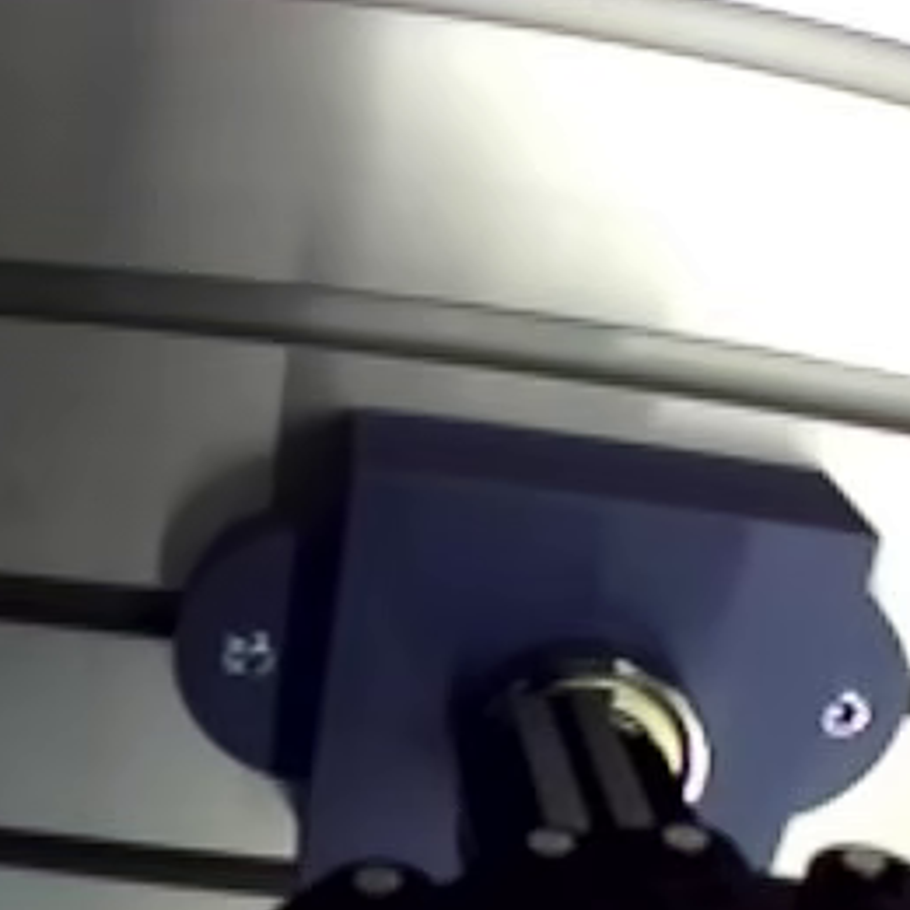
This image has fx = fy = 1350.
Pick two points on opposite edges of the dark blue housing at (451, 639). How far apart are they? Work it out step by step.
Actual size ~ 10.9 cm
Opposite edges: (173, 653), (886, 619)
Size in pixels = sqrt((886 - 173)**2 + (653 - 619)**2) = 714 px
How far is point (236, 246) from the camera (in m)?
0.183
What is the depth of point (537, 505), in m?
0.174
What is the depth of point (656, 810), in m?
0.148
